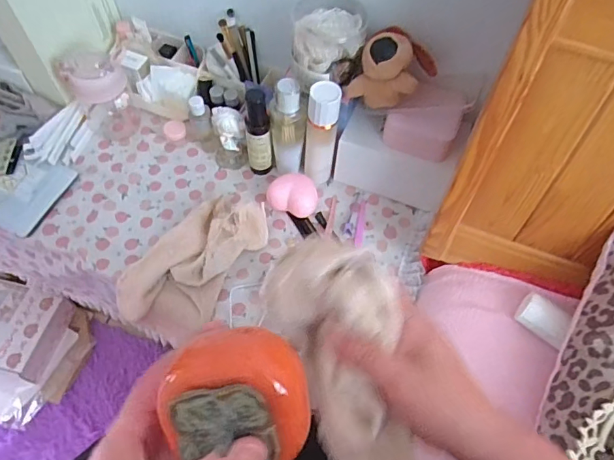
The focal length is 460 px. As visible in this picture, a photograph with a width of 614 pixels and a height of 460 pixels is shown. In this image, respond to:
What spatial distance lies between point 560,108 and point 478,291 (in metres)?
0.250

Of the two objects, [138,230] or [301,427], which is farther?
[138,230]

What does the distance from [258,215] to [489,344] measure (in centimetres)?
34.7

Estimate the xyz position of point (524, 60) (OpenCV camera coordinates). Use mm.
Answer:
(199, -155, 418)

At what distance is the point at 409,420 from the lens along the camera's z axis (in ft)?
0.971

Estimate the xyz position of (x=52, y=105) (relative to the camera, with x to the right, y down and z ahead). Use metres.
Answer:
(-0.410, -0.201, 0.739)

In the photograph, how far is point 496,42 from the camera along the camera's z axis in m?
0.554

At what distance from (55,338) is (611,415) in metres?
1.055

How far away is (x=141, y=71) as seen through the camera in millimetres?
747

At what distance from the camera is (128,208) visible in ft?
2.317

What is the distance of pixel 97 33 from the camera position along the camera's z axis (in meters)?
0.749

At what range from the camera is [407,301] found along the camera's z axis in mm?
638

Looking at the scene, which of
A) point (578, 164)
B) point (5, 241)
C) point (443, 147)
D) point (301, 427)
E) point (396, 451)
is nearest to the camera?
point (301, 427)

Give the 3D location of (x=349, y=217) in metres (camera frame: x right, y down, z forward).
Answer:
(0.066, -0.019, 0.707)

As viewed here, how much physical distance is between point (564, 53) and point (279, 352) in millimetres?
372

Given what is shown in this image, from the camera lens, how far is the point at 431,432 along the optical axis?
295 mm

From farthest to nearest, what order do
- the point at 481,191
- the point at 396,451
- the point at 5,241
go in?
the point at 5,241 > the point at 481,191 > the point at 396,451

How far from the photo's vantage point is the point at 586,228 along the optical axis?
1.728ft

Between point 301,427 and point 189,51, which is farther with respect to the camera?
point 189,51

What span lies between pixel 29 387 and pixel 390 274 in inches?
32.71

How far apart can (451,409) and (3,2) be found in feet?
2.278

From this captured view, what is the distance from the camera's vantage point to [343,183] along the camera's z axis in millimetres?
741

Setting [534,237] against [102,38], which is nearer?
[534,237]
